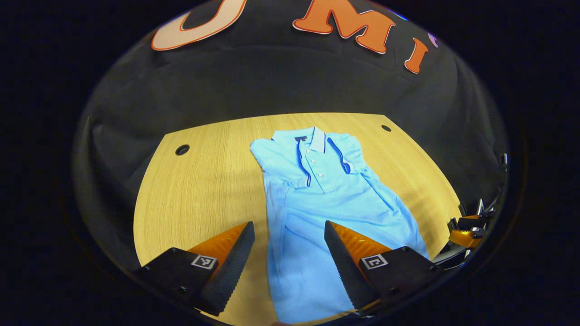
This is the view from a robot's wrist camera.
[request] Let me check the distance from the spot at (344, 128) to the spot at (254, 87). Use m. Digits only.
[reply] 0.367
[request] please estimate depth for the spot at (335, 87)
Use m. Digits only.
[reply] 0.453
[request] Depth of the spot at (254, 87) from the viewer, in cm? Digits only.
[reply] 39.0
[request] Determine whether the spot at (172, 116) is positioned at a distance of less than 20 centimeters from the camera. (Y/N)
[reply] N.
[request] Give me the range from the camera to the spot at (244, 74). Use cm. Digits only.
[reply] 33.1
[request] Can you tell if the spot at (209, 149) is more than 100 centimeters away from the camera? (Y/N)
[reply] N.
